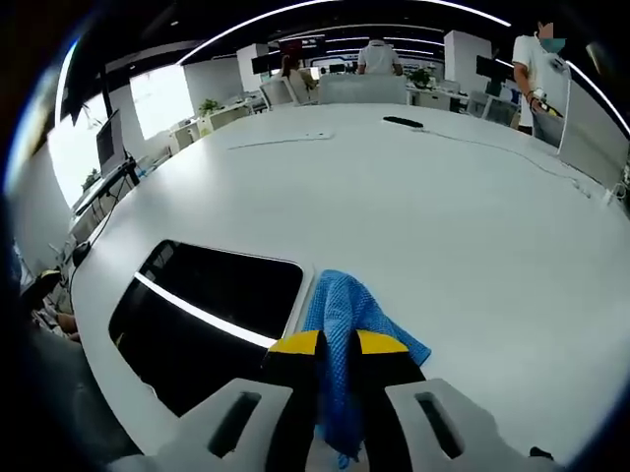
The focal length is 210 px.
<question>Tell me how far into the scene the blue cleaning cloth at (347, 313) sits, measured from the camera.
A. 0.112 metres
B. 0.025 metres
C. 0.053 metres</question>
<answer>A.</answer>
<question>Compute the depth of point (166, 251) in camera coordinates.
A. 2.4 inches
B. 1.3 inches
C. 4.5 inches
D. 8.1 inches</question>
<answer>D.</answer>
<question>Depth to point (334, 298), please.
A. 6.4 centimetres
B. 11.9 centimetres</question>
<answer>B.</answer>
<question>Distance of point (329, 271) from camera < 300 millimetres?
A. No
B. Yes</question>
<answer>B.</answer>
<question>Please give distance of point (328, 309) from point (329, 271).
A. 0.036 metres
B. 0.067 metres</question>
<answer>A.</answer>
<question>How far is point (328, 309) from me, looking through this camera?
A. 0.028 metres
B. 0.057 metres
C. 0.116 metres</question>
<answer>C.</answer>
